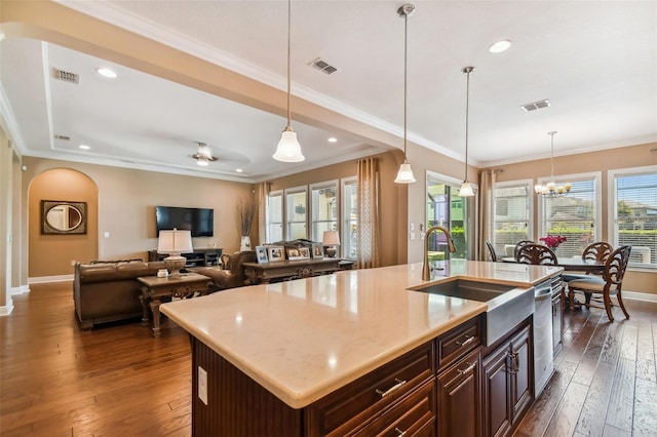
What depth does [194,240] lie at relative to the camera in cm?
820

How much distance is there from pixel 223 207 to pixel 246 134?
419 centimetres

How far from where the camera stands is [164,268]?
165 inches

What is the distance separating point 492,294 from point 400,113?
2.81 metres

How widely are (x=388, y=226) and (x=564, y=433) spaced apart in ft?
12.4

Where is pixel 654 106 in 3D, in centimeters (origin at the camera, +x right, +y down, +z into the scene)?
(416, -144, 384)

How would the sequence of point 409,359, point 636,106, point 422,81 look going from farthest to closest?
1. point 636,106
2. point 422,81
3. point 409,359

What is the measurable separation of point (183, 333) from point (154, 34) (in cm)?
312

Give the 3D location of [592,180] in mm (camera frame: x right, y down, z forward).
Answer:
(4932, -718, 5602)

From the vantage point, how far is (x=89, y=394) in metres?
2.25

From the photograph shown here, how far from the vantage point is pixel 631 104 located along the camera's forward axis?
12.4 feet

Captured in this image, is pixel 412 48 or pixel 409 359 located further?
pixel 412 48

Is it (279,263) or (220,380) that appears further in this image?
(279,263)

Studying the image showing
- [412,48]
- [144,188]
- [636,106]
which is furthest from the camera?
[144,188]

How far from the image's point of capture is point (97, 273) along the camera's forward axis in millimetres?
3688

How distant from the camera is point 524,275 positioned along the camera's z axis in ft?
7.70

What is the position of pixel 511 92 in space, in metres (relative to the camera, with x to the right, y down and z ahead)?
(2.15, -1.48, 3.53)

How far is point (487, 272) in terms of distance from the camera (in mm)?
2543

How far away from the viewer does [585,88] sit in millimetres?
3412

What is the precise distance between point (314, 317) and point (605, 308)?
16.1ft

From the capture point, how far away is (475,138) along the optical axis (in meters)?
5.24

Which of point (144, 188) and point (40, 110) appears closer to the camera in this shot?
point (40, 110)

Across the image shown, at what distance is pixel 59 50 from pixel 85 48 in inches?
35.4
